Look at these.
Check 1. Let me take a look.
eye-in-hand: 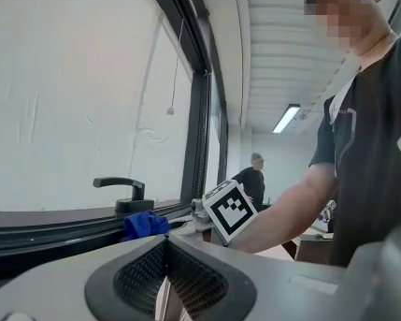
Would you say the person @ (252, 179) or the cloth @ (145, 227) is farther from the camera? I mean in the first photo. The person
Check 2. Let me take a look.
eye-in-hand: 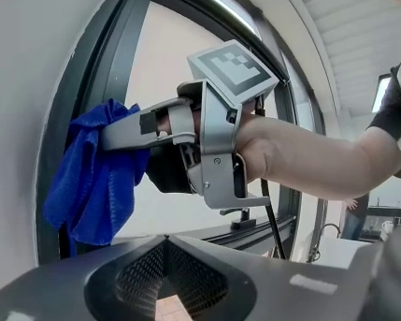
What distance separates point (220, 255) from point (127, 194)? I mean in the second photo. 10.1 centimeters
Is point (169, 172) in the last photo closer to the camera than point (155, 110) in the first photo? Yes
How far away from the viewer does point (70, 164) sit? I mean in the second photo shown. 9.3 centimeters
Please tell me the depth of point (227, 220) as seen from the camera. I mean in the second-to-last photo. 19.7 centimeters
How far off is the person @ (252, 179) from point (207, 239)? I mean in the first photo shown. 219.0 centimeters
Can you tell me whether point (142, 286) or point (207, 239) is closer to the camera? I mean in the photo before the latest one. Point (142, 286)
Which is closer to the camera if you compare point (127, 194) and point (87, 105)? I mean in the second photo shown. Point (127, 194)
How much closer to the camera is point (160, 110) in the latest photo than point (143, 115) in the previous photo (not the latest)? 23.1 centimeters
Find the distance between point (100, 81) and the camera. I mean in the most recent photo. 16.0 centimeters
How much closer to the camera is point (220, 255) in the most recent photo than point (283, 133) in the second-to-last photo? 365.9 centimeters
